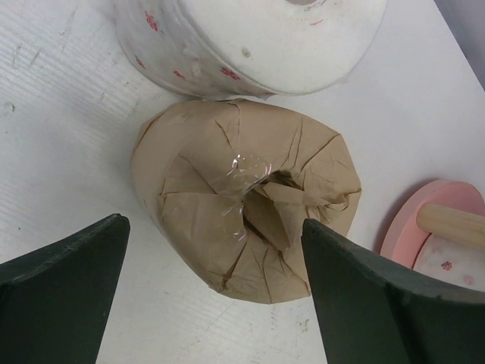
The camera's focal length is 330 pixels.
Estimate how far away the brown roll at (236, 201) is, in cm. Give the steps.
True size ~ 8.6 cm
Edges: (207, 282), (272, 106)
Apparent size = sqrt((272 - 207)**2 + (282 - 106)**2) = 188 px
Distance = focal length * true size / apparent size = 330 * 8.6 / 188 = 15.1 cm
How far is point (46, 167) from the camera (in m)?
0.212
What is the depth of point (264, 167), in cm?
14.9
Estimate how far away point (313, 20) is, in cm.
14.0
